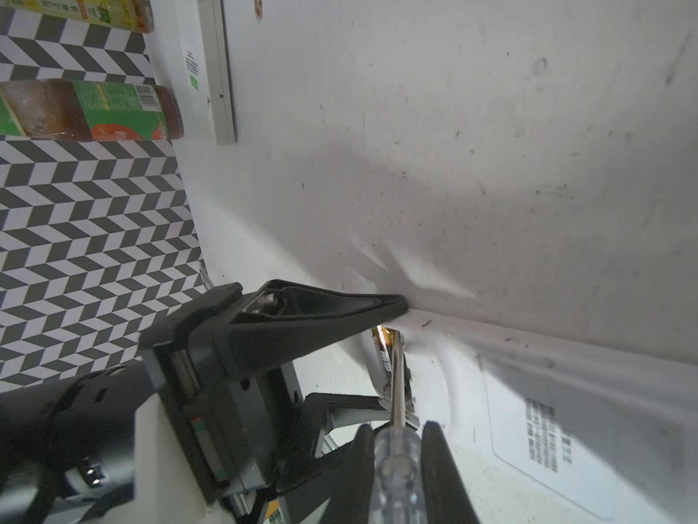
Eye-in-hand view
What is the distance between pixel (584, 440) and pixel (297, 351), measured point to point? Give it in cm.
10.3
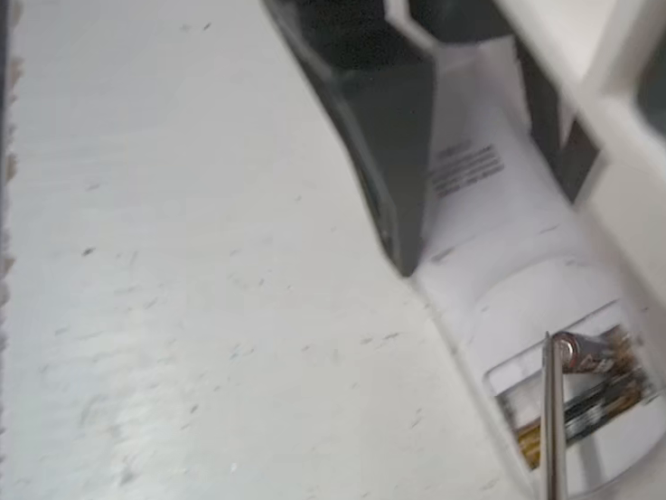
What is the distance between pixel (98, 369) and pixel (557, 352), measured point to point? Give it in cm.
12.4
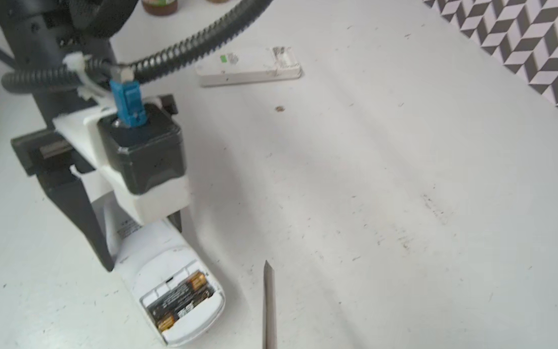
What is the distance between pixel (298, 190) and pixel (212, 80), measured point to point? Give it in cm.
19.2
